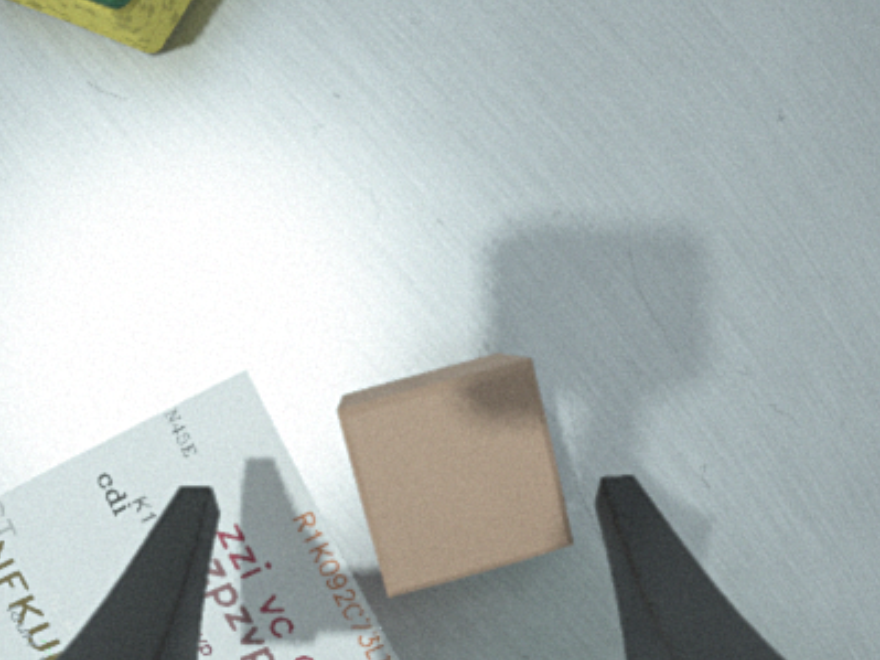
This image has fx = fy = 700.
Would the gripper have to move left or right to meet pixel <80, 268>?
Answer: left
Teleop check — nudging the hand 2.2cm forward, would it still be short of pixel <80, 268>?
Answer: yep
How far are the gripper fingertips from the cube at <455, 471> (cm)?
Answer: 1.2
